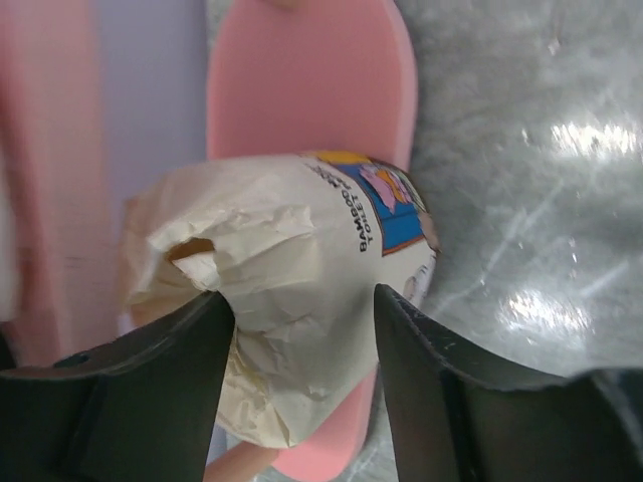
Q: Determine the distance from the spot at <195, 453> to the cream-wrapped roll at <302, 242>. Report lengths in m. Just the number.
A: 0.066
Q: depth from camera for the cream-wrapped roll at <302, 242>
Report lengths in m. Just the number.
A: 0.124
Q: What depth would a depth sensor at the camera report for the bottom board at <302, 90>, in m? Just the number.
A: 0.253
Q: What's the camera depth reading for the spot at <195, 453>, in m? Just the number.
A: 0.103
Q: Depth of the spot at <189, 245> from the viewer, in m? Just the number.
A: 0.123
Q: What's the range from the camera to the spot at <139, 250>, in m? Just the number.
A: 0.122
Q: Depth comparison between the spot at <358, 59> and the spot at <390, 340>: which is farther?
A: spot at <358, 59>
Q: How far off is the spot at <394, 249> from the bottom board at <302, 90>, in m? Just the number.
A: 0.143
